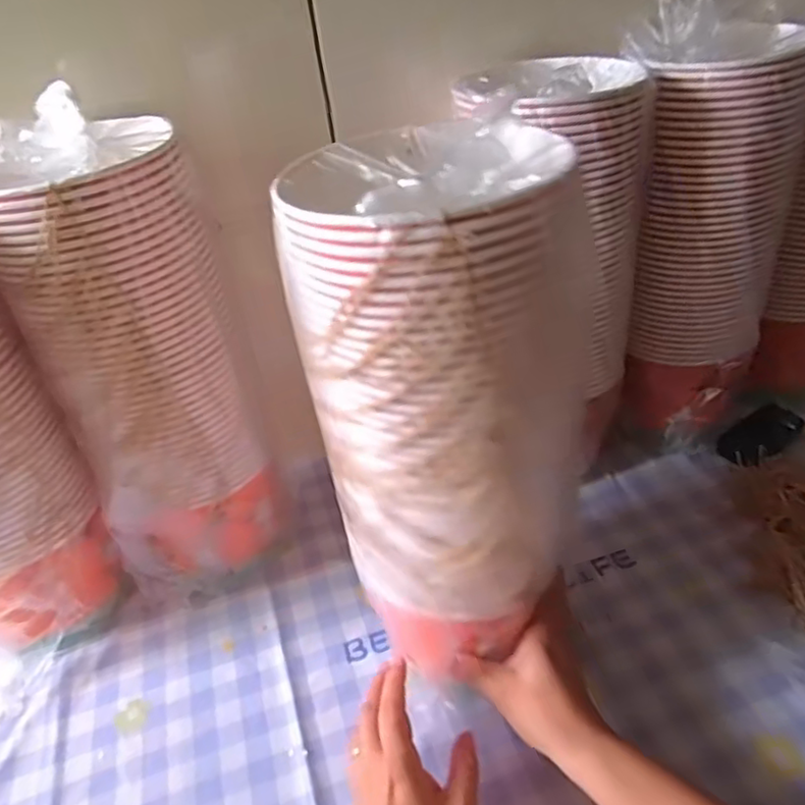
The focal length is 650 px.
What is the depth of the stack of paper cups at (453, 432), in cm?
43.4
